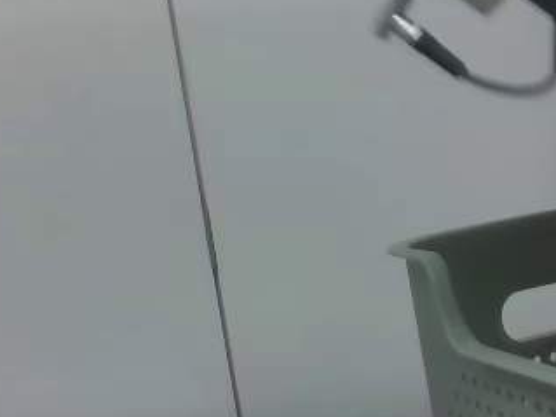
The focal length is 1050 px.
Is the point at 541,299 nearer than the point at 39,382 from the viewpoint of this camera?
No

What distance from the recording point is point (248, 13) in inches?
32.08

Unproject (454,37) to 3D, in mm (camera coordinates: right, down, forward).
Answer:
(140, -136, 861)

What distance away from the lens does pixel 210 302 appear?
81.9cm

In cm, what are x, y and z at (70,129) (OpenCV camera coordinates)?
(-15.4, -5.8, 78.2)

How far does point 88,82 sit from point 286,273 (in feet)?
0.70

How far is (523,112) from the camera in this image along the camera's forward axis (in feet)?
2.90

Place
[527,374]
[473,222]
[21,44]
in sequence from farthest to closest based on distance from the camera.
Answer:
[473,222]
[21,44]
[527,374]

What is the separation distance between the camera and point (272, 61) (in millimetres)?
823

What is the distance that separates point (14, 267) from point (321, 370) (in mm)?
257

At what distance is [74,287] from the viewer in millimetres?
788

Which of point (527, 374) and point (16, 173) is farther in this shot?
point (16, 173)

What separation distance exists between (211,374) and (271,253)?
0.11 m

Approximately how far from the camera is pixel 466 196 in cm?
87.4

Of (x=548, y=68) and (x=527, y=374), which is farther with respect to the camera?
(x=548, y=68)

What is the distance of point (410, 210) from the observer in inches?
33.93

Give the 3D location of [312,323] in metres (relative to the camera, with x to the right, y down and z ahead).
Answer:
(0.028, 0.092, 0.844)

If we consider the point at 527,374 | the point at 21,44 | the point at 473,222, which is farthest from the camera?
the point at 473,222

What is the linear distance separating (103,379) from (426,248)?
0.36 metres

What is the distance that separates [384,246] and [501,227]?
31.3 cm

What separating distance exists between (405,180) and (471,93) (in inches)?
3.49

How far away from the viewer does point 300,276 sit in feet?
2.75

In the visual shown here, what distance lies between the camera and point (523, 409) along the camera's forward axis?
40.5 centimetres
